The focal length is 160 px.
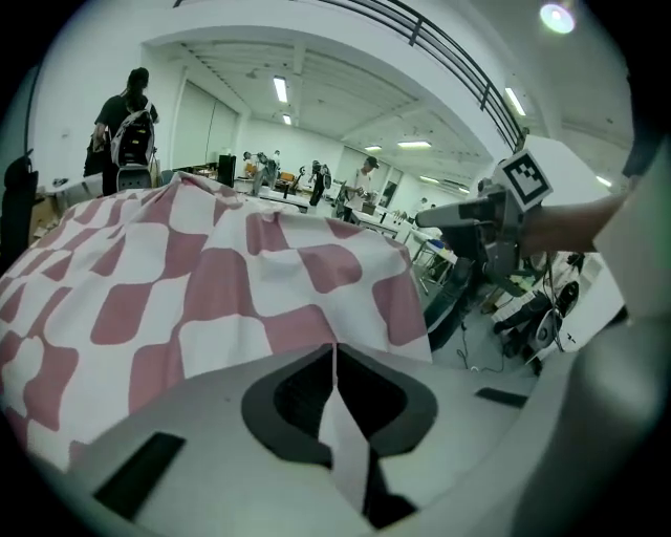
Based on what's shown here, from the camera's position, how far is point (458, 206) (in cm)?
17.0

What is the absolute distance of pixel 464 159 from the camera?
8.663 feet

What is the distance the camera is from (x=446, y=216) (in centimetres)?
18.3

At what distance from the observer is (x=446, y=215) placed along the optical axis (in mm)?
183
